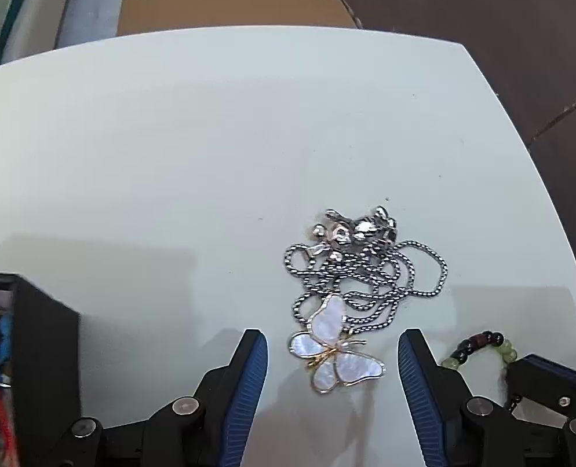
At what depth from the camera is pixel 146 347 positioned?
0.411 ft

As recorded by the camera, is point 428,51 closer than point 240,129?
No

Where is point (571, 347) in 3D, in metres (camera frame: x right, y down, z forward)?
(0.184, 0.075, 0.172)

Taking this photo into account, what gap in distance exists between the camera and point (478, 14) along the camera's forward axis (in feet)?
1.79

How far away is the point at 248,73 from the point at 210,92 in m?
0.03

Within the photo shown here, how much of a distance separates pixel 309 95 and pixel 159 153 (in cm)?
8.8

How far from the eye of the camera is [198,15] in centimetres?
79.7

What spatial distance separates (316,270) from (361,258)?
0.88 inches

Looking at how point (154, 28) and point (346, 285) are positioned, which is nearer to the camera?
point (346, 285)

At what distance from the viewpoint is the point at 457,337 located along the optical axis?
0.519 feet

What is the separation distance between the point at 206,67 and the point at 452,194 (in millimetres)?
156

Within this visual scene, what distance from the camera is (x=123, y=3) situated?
76.0 cm

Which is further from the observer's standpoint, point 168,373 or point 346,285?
point 346,285

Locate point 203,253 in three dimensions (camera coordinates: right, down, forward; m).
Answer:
(-0.035, 0.008, 0.145)

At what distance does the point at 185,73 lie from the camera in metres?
0.17

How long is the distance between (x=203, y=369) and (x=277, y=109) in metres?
0.13

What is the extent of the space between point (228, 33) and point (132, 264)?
0.483 feet

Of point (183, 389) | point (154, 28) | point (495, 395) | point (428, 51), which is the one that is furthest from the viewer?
point (154, 28)

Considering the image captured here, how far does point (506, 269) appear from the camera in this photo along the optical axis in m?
0.18

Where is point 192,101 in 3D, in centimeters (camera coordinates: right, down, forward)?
(-5.0, -6.7, 16.9)

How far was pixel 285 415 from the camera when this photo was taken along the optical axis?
0.13 metres

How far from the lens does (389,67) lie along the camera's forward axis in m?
0.21

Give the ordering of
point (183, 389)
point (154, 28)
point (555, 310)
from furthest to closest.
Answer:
point (154, 28), point (555, 310), point (183, 389)
